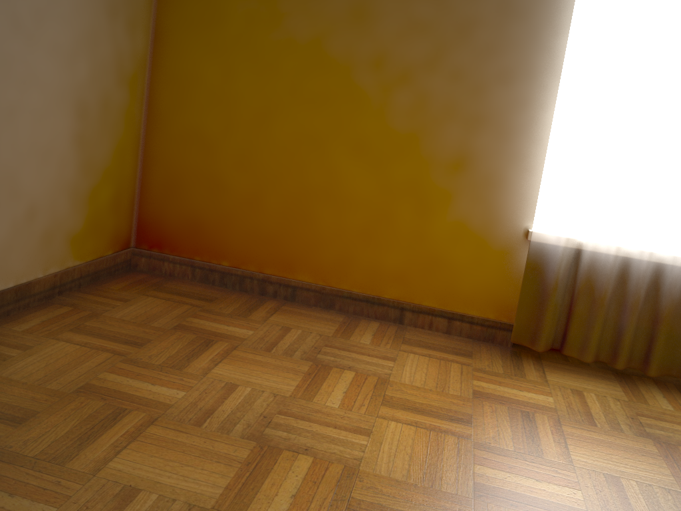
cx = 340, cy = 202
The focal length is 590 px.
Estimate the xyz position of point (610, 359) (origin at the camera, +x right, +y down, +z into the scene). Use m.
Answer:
(1.00, 0.58, 2.18)

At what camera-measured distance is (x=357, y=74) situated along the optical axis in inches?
92.5

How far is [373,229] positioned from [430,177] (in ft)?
1.03

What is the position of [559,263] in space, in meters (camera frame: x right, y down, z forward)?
(0.80, 0.22, 2.15)

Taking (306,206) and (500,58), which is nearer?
(500,58)

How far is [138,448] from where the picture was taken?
1.34 metres

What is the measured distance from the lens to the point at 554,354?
2325 millimetres

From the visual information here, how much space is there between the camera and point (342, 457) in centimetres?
142

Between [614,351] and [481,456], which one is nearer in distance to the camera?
[481,456]

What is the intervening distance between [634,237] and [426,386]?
3.12 ft

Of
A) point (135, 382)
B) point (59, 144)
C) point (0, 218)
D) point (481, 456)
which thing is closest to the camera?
point (481, 456)

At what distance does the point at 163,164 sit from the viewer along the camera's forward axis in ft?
8.46

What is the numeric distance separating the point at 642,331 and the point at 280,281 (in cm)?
142

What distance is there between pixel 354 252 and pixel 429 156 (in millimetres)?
501

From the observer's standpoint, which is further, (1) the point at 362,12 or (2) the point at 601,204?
(1) the point at 362,12

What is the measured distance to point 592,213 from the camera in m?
2.15

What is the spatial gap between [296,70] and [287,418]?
4.58ft

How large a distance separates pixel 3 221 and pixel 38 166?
0.22 m

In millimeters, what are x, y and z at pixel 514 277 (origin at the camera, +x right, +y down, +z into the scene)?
(682, 295, 2305)

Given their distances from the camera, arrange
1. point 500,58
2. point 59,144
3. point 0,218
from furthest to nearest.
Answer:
point 500,58, point 59,144, point 0,218

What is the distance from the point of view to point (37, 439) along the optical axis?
1319 millimetres

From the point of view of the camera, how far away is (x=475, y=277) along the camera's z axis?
234 cm

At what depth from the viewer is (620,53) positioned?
2.08m
